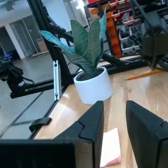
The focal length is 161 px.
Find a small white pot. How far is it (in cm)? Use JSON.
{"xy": [93, 86], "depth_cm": 41.6}
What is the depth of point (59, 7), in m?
4.579
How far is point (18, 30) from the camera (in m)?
4.691
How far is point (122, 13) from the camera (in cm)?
207.7
